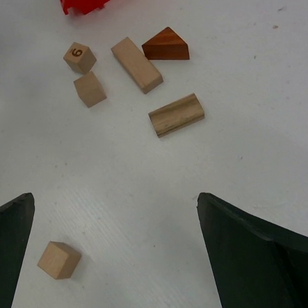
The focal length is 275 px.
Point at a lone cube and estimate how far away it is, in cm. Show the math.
Location: (59, 259)
Edges: (43, 251), (74, 269)
Span in the image = sqrt((74 - 43)^2 + (269 - 251)^2) = 36 px
Physical span ≈ 4.0 cm
Distance = focal length * physical span / span in the image = 275 * 4.0 / 36 = 30.6 cm
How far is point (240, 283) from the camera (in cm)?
9.7
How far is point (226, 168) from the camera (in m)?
0.294
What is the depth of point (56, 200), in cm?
34.9
